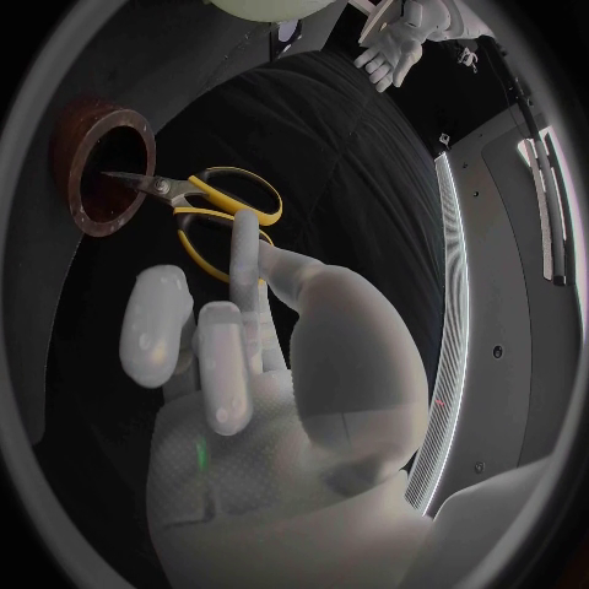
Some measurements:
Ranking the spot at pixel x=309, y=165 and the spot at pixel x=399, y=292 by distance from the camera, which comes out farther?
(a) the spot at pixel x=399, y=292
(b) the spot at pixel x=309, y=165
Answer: (a)
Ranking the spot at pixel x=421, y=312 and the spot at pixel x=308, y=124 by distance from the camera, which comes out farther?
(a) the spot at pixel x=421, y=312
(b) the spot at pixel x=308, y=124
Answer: (a)
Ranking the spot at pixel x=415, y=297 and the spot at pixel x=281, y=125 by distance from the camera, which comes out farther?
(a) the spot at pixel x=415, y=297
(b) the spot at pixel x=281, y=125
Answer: (a)
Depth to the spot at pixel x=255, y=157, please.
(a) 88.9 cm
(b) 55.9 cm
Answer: (b)
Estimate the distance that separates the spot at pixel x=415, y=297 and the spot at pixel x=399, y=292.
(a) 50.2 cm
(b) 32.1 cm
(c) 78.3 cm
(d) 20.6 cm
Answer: (d)
